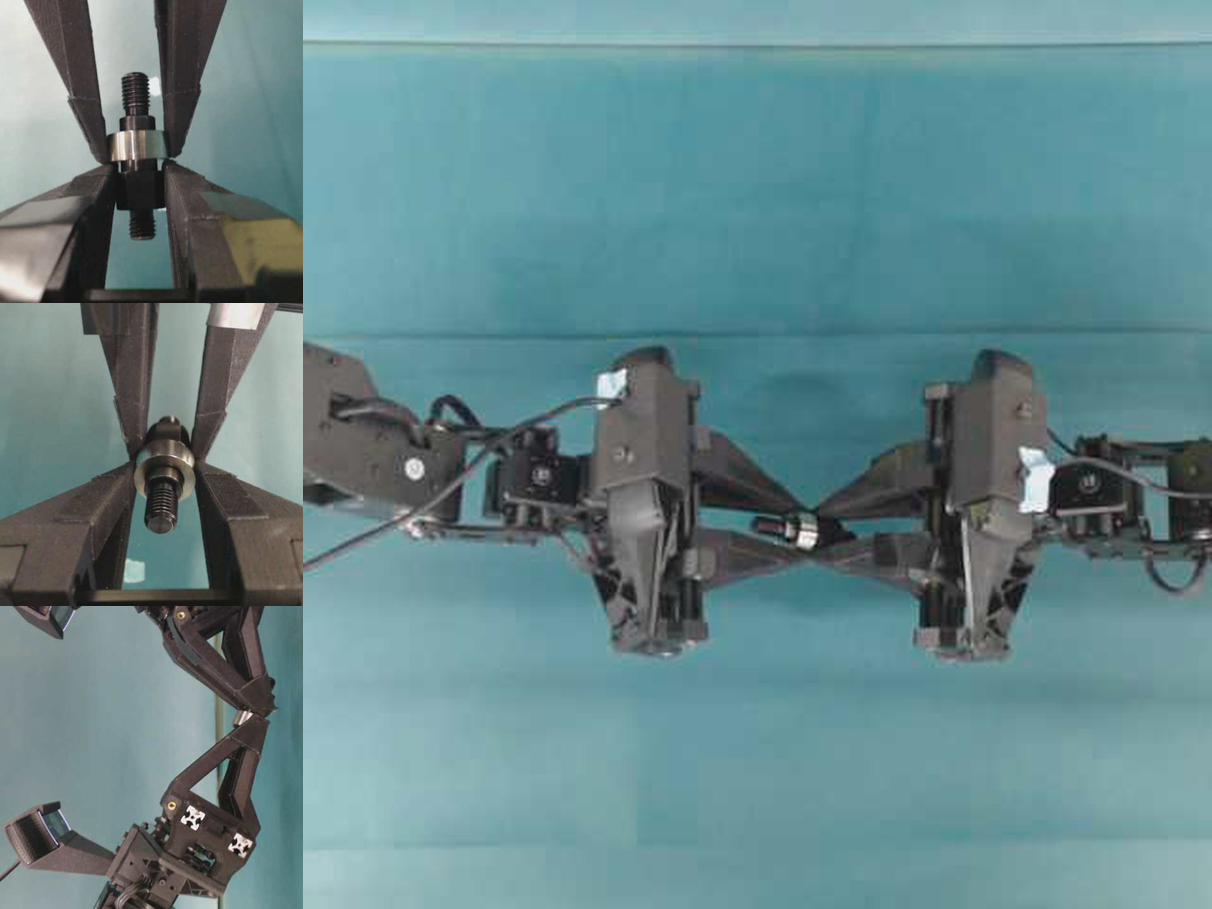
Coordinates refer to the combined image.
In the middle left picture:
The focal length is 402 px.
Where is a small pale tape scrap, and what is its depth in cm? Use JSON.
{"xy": [134, 570], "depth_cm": 23.3}
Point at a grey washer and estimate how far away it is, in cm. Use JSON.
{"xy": [165, 468], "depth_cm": 16.1}
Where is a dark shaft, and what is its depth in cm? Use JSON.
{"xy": [161, 506], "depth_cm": 15.2}
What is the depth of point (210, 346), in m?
0.16
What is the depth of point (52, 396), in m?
0.29
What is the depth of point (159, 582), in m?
0.23
